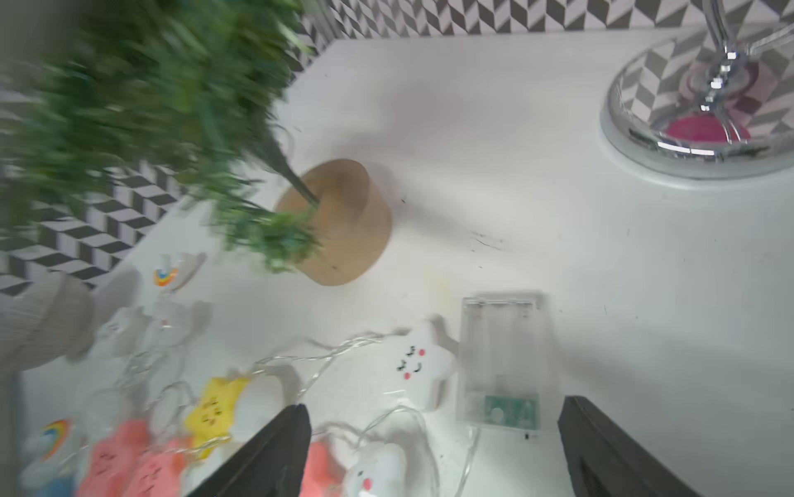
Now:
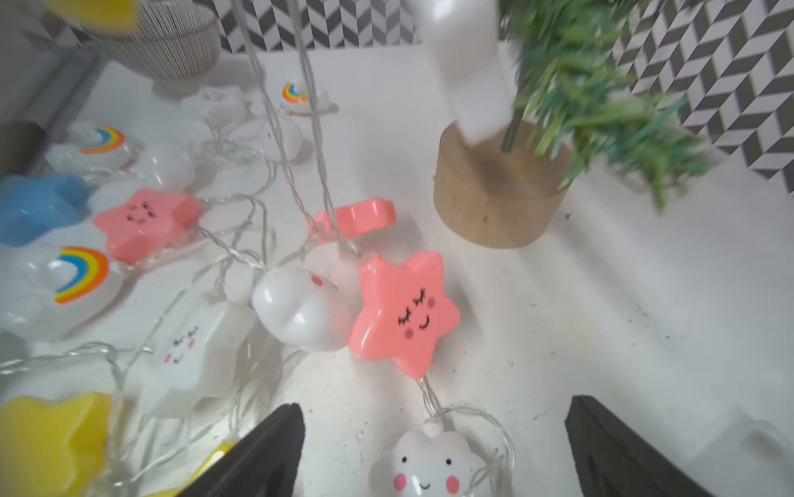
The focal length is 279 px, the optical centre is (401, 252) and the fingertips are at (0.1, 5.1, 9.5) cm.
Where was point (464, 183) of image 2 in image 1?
[309, 258]
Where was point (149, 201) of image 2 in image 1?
[104, 450]
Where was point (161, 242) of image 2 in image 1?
[131, 468]
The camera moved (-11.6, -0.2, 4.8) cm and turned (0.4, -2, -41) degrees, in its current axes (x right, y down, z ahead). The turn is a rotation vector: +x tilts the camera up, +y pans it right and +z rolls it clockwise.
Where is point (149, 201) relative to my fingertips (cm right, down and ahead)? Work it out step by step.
In image 1: (104, 450)
Lens distortion: small, but non-square pixels can throw off triangulation
Depth: about 21.0 cm
Right of the camera: about -19.2 cm
Down from the camera: about -3.6 cm
From the fingertips = (right, down, depth) - fingertips = (-19.2, -3.6, 21.0) - (0.1, 5.1, 9.5) = (-19.3, -8.7, 11.5) cm
Between the fingers? no
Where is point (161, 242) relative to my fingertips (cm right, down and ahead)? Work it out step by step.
In image 1: (131, 468)
Lens distortion: small, but non-square pixels can throw off triangulation
Depth: about 20.0 cm
Right of the camera: about -17.4 cm
Down from the camera: about -0.7 cm
From the fingertips = (right, down, depth) - fingertips = (-17.4, -0.7, 20.0) - (0.1, 5.1, 9.5) = (-17.5, -5.8, 10.5) cm
Between the fingers? no
